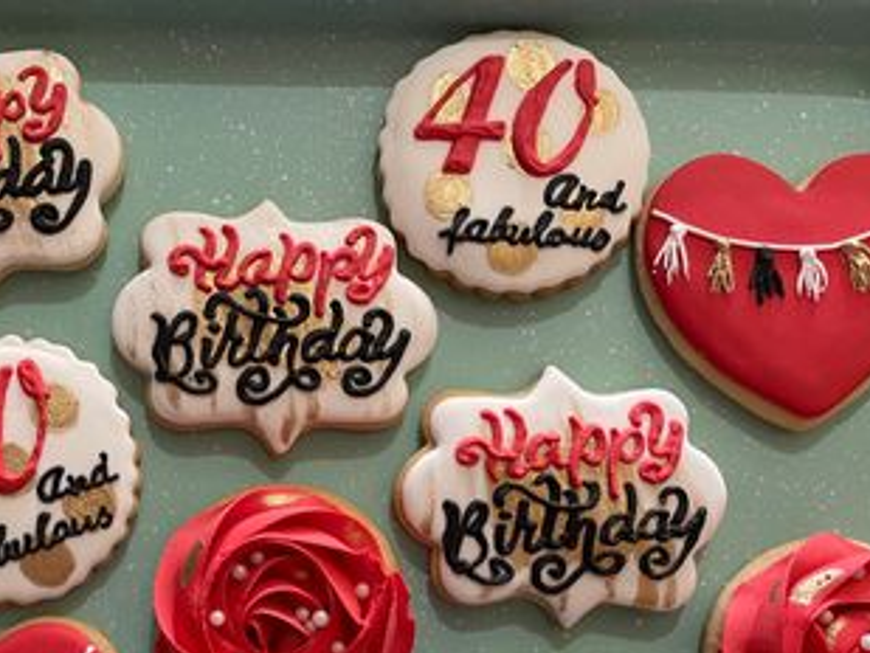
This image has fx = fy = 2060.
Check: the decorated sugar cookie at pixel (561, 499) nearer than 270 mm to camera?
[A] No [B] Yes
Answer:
A
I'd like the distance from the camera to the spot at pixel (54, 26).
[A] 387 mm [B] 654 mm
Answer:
B
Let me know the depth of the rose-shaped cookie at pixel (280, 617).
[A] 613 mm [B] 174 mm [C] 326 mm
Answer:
A
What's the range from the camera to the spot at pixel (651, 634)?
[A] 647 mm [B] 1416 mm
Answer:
A
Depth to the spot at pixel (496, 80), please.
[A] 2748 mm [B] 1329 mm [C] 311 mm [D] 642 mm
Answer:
D
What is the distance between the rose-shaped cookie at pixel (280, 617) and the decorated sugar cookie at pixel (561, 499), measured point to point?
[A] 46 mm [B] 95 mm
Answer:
B
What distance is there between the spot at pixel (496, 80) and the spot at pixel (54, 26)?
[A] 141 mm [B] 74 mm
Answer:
A
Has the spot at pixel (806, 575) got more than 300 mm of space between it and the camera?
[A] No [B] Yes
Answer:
B
